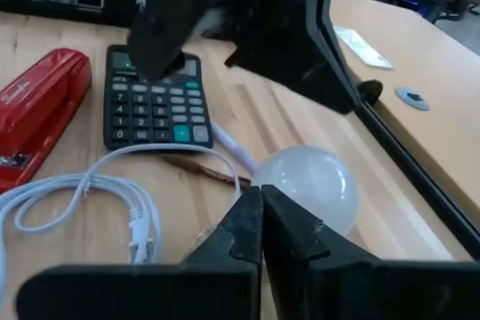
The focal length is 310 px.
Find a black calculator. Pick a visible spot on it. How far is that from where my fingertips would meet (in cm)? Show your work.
Where the fingertips would meet: at (263, 204), depth: about 10.9 cm
Black calculator: at (156, 113), depth: about 34.3 cm
Ahead = object depth - fingertip depth = 34.3 - 10.9 = 23.4 cm
Right of the fingertips: about -9.8 cm
Down from the fingertips: about -6.2 cm
Straight-line distance = sqrt(ahead^2 + right^2 + down^2) = sqrt(23.4^2 + (-9.8)^2 + (-6.2)^2) = 26.1 cm
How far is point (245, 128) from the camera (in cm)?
40.4
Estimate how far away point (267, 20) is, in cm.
15.0
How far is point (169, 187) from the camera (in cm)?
30.4
